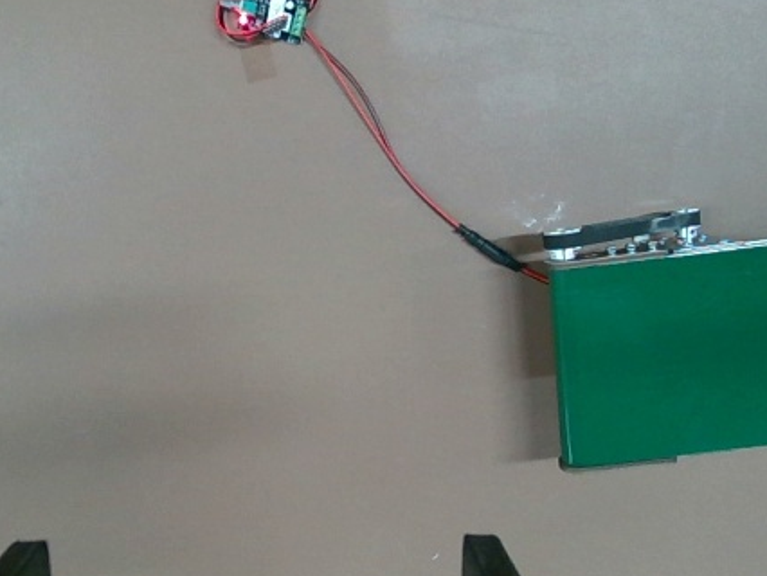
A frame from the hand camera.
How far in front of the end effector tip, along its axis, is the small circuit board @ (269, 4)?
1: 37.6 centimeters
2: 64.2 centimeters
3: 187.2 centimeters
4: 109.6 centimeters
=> 1: 37.6 centimeters
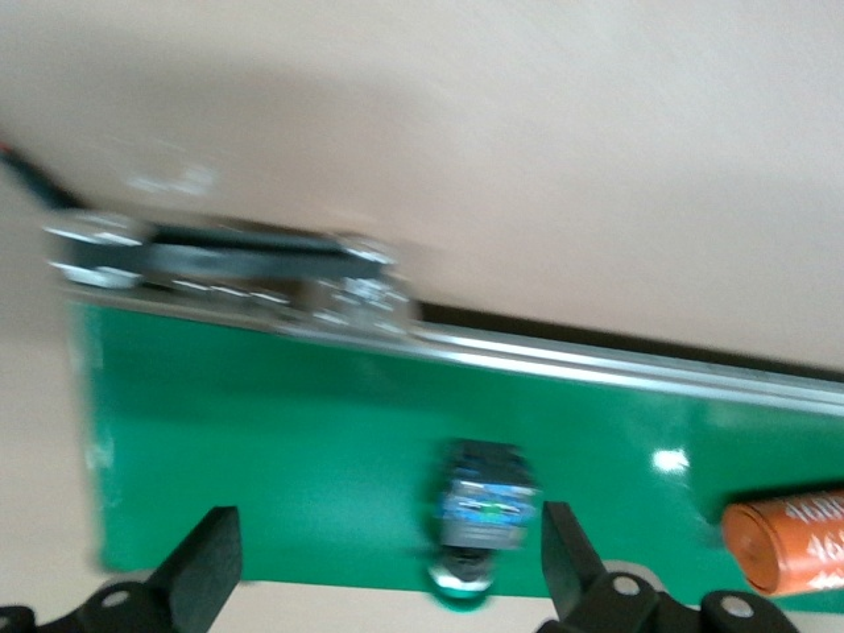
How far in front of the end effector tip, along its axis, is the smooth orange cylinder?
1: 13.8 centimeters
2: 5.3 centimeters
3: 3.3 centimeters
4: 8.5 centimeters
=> 4: 8.5 centimeters
